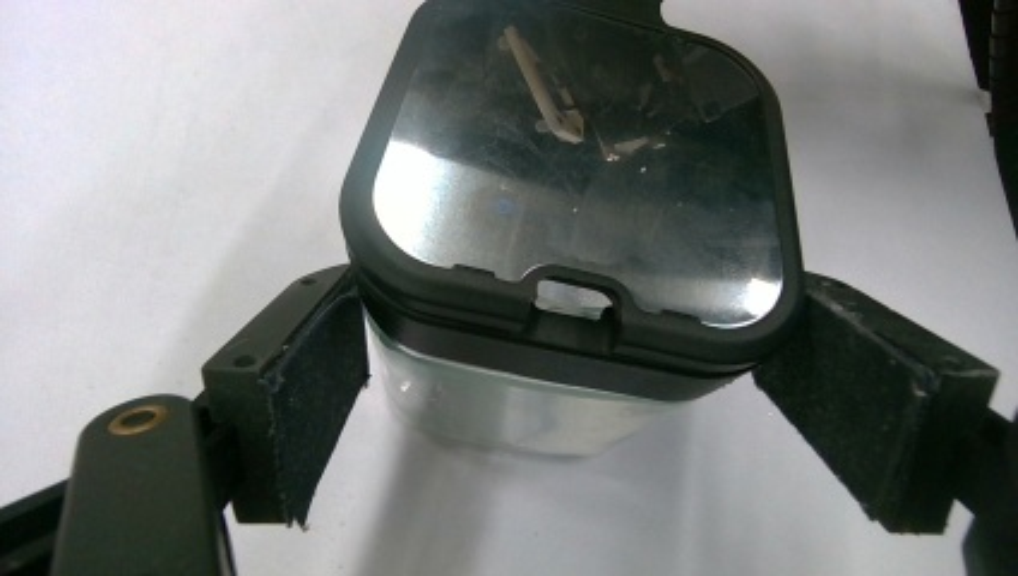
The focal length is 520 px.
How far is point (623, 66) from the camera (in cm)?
9.7
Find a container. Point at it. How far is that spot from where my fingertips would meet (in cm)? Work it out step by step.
Where the fingertips would meet: at (555, 297), depth ≈ 11.2 cm
Container: at (567, 210), depth ≈ 8.2 cm
Ahead = object depth - fingertip depth = 8.2 - 11.2 = -3.0 cm
Right of the fingertips ≈ -0.1 cm
Down from the fingertips ≈ -1.4 cm
Distance = sqrt(ahead^2 + right^2 + down^2) = sqrt((-3.0)^2 + (-0.1)^2 + (-1.4)^2) = 3.3 cm
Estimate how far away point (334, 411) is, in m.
0.09
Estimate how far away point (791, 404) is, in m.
0.09
